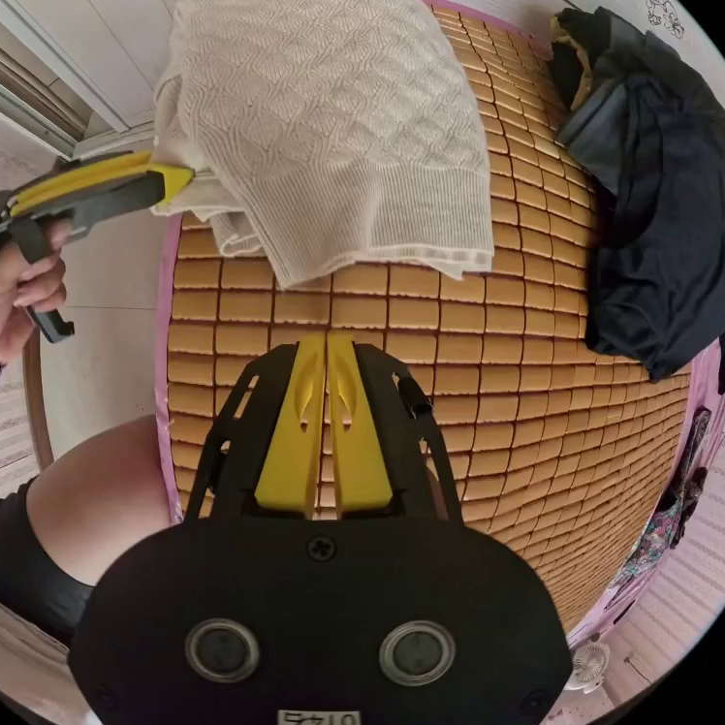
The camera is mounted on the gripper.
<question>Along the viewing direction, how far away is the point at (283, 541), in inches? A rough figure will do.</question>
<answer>That's 2 in.</answer>
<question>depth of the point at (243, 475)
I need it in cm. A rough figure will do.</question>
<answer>Roughly 6 cm from the viewpoint.</answer>
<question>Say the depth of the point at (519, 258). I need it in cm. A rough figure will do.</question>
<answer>It's about 22 cm away.</answer>
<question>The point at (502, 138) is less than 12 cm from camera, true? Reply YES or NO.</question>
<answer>NO</answer>
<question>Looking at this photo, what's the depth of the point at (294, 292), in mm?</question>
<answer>Close to 197 mm.</answer>
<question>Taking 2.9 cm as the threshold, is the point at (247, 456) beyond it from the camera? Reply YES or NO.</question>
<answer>YES</answer>
